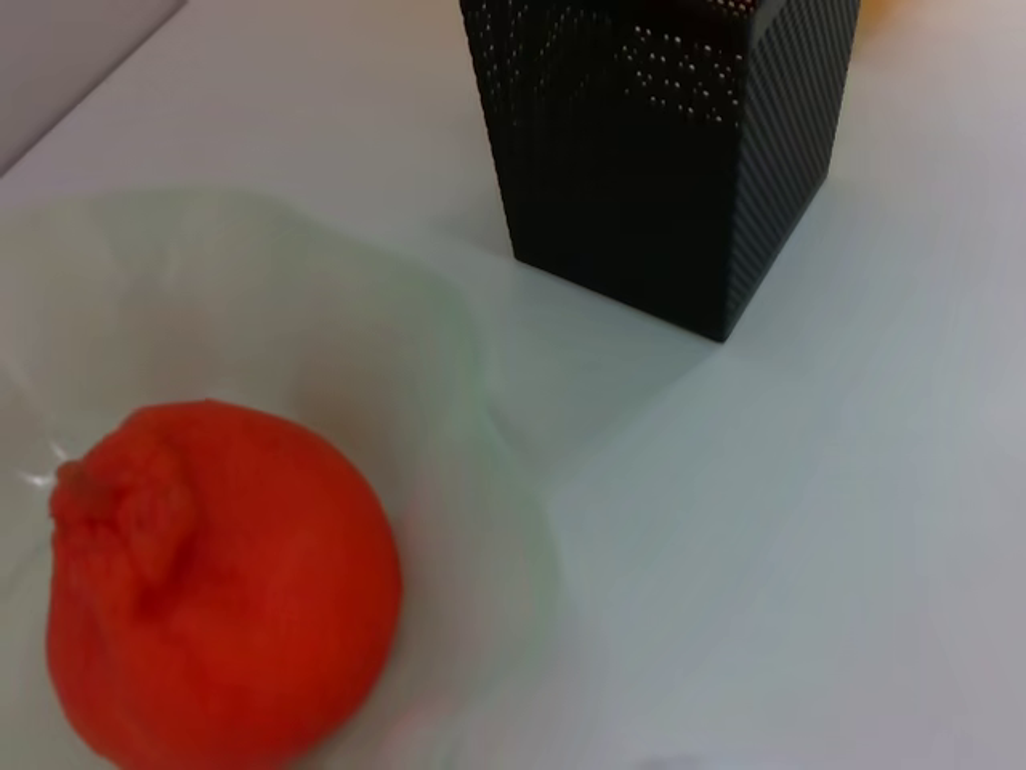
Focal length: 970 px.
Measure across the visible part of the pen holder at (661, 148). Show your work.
Physical size: about 9.9 cm
Edge pixels: (496, 170), (826, 170)
Apparent size = 826 - 496 = 330 px
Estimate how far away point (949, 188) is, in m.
0.293
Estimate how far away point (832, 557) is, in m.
0.240
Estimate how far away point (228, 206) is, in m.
0.257
